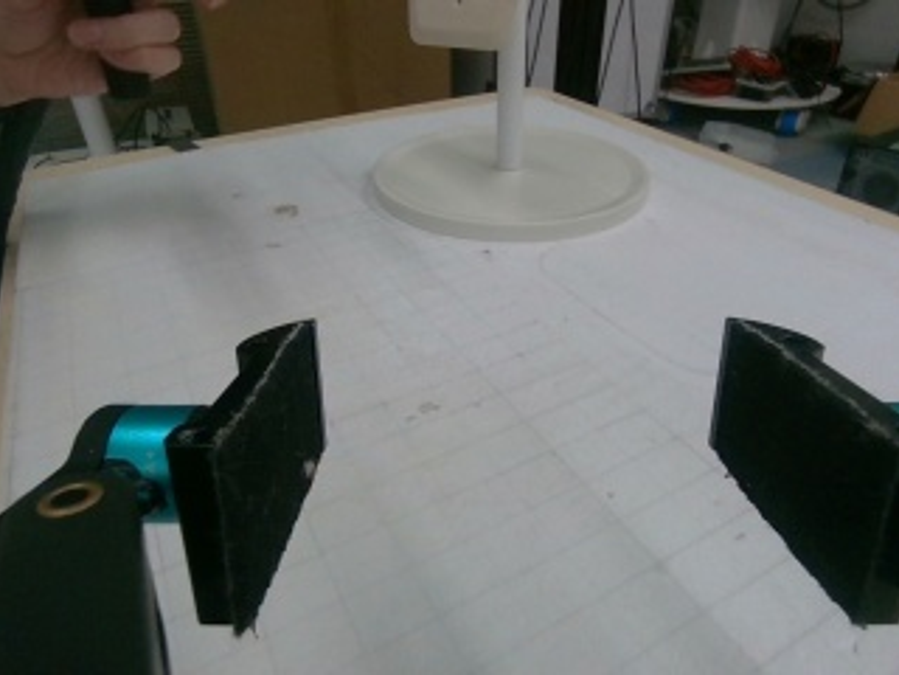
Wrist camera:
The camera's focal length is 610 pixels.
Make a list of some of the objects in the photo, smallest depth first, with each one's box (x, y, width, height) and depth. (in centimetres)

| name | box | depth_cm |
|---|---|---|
| white round-base stand | [371, 17, 278, 225] | 44.7 |
| cardboard box | [199, 0, 251, 132] | 162.6 |
| clear plastic bin | [700, 121, 78, 45] | 257.6 |

